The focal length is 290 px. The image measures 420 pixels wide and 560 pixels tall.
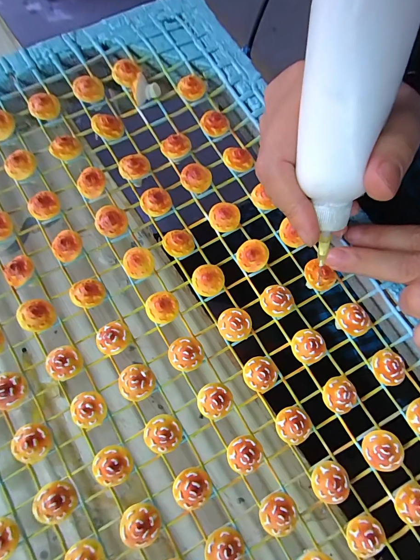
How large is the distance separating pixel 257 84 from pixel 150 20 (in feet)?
0.324

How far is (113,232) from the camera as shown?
0.198 meters

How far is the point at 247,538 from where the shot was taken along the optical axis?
0.149m

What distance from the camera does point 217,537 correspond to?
129 mm

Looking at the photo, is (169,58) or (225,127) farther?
(169,58)

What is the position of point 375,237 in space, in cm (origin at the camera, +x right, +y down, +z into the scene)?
(9.9, -2.2, 16.9)

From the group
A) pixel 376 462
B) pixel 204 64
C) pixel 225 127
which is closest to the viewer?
pixel 376 462

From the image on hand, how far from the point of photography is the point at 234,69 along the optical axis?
0.238 metres

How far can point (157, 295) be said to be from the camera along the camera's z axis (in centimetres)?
18.0

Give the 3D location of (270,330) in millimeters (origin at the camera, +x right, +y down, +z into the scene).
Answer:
(38, 34, 172)

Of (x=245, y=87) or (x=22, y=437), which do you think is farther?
(x=245, y=87)

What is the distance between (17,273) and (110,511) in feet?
0.511

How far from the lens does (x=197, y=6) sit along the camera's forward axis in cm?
26.5

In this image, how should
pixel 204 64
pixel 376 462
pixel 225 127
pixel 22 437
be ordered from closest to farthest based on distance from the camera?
pixel 376 462, pixel 22 437, pixel 225 127, pixel 204 64

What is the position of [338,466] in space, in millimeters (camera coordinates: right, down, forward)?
(70, 102, 136)

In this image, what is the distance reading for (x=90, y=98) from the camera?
23.4 centimetres

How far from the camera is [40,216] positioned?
0.669 feet

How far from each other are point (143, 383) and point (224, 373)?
2.25 inches

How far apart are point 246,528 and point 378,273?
17.2 centimetres

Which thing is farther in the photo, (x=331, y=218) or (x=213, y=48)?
(x=213, y=48)

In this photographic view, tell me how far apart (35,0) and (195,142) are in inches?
74.96

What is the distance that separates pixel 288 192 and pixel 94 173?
5.19 inches

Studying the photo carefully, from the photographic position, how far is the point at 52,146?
21.6 centimetres
